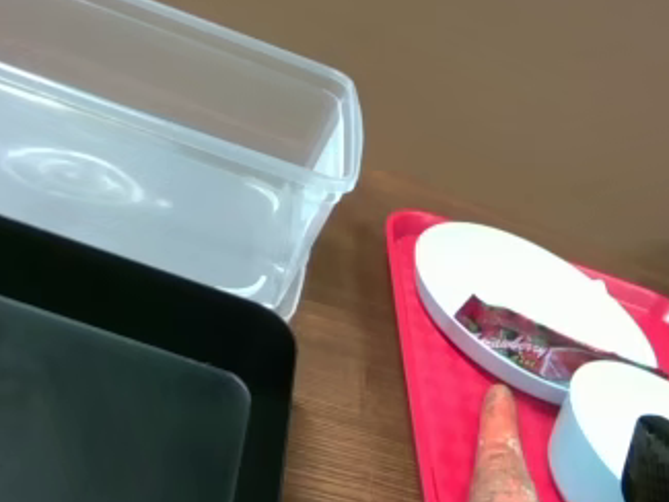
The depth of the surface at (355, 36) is 57.4 cm.
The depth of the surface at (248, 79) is 48.2 cm.
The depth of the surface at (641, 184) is 64.8 cm.
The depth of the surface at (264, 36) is 57.1 cm.
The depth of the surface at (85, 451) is 27.4 cm.
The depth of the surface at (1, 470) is 25.3 cm.
